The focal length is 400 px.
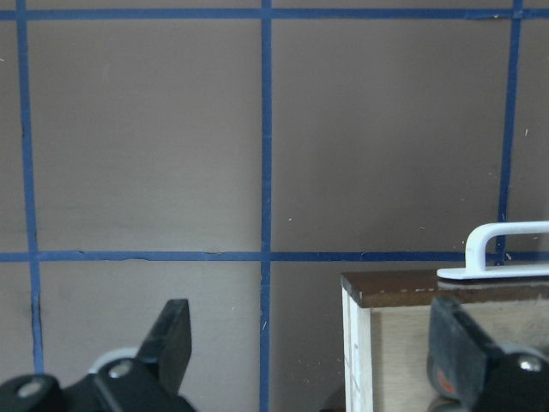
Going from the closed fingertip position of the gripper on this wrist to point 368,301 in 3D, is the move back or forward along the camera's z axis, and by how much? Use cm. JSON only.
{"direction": "forward", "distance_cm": 7.2}

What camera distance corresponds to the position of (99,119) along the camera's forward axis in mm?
393

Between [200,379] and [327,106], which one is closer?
[327,106]

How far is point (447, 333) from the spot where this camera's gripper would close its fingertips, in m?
0.05

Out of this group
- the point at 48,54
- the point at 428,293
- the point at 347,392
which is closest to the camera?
the point at 428,293

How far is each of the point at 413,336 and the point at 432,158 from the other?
18.2 cm

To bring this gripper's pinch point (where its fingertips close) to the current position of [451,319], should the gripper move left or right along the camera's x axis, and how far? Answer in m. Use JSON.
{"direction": "right", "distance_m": 0.042}

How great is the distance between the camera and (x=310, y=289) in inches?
16.13

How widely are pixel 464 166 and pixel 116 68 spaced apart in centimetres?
35.5

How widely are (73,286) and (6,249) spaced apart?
7.7 centimetres

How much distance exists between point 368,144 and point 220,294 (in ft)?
0.70

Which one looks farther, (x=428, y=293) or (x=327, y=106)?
(x=327, y=106)

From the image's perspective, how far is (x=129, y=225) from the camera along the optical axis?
40.3cm

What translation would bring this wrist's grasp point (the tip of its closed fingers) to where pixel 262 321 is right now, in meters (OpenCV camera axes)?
(-0.031, 0.081, 0.254)

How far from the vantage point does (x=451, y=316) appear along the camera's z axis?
4.96 inches

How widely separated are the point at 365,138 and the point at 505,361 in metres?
0.32

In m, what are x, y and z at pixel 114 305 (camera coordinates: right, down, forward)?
(-0.171, 0.103, 0.411)

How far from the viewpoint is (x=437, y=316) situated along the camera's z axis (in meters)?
0.14

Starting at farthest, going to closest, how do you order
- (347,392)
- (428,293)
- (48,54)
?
(48,54) → (347,392) → (428,293)

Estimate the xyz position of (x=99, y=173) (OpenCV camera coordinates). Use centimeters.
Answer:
(-18.0, -3.1, 39.8)

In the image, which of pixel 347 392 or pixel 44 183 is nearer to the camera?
pixel 347 392

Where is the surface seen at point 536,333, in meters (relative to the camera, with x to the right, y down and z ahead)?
(0.191, 0.096, 0.299)

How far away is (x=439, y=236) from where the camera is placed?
0.41m

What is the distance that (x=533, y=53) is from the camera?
1.271 ft

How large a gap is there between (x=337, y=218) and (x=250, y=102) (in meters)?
0.14

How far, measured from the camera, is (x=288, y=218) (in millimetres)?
403

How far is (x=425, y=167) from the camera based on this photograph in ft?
1.31
